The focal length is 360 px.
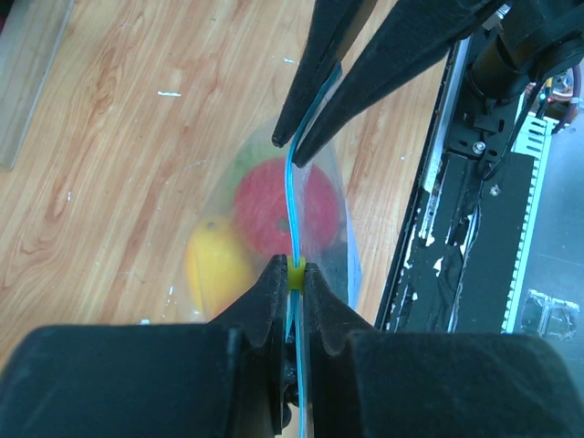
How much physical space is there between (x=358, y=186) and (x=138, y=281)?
0.254 metres

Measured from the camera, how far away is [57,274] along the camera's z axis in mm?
366

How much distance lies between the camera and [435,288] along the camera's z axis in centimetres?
37.6

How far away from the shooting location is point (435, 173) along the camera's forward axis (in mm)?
399

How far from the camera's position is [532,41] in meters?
0.296

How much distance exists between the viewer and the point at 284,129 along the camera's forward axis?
12.9 centimetres

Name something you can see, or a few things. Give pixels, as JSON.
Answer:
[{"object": "zipper", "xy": [294, 196]}]

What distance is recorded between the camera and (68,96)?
398mm

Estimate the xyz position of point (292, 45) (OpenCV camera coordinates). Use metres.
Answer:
(-0.006, -0.209, 0.418)

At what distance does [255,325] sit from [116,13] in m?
0.478

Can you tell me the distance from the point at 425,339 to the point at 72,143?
45.1 cm

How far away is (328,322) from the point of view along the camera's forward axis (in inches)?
3.26

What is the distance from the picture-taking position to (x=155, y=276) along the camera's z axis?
0.369 metres

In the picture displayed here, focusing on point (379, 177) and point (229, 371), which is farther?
point (379, 177)

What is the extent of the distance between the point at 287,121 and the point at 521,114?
34.9cm

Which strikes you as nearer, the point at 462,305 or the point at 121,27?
the point at 462,305

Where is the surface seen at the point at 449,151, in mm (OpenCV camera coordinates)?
(172, -80, 402)

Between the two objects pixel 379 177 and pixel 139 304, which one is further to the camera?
pixel 379 177
